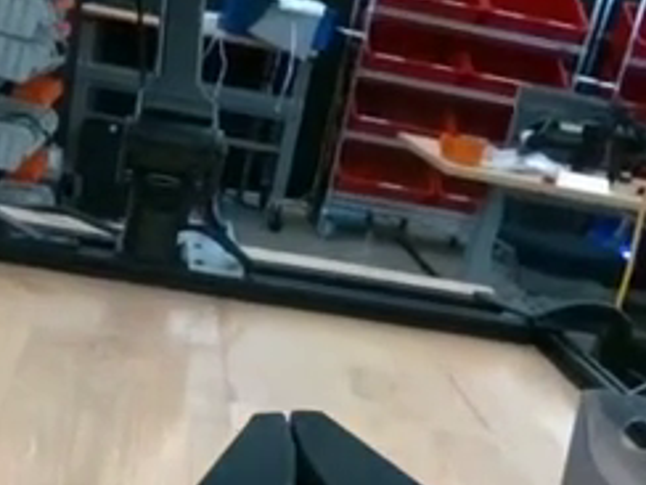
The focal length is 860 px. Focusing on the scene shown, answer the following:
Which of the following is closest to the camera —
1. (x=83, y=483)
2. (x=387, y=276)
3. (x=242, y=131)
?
(x=83, y=483)

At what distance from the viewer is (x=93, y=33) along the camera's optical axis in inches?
157.80

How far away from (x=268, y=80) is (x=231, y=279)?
3.87 meters

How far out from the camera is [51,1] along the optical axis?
8.701 ft

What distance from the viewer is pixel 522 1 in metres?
4.80

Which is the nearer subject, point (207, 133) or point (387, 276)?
point (207, 133)

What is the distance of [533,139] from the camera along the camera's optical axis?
294.2 cm

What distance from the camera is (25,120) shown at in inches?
113.13

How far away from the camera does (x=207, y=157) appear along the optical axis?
2.362ft

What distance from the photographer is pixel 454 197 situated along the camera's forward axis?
15.980ft

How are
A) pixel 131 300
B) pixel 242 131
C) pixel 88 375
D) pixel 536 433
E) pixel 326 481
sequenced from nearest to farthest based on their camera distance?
pixel 326 481
pixel 88 375
pixel 536 433
pixel 131 300
pixel 242 131

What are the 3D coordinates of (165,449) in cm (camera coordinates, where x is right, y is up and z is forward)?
(-9.1, -11.8, 47.3)

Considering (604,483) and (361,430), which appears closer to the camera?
(604,483)

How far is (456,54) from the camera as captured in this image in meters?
4.70

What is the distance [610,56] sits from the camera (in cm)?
505.3

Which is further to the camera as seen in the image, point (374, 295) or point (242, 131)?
point (242, 131)

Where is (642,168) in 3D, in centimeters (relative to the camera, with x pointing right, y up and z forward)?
(101.7, 23.5, 297.6)

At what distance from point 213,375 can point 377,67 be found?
409.1 centimetres

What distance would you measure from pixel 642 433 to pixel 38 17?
2.50 meters

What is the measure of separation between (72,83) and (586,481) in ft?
12.96

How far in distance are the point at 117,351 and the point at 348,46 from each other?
4.08 m

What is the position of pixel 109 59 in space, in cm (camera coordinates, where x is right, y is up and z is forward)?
(-103.3, 87.6, 405.7)

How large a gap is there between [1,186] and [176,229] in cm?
242.1
